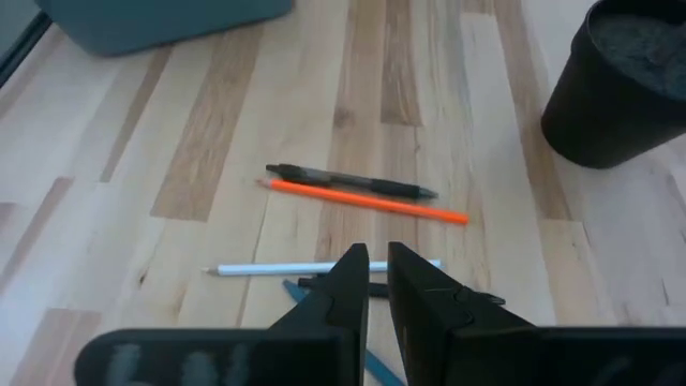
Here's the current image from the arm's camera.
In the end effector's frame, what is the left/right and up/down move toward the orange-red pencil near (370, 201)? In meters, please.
Right: 0.010 m, then down: 0.048 m
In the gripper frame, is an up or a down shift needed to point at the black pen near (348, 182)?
Down
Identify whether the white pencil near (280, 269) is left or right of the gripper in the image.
Left
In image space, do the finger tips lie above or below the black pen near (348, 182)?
Below
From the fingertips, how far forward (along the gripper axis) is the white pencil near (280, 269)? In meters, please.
0.121 m
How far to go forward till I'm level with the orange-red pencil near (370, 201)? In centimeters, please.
16.6 cm
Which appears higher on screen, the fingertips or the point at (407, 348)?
The fingertips
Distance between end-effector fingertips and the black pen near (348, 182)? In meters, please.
0.184 m
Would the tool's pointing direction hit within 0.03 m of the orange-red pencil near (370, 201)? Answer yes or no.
No
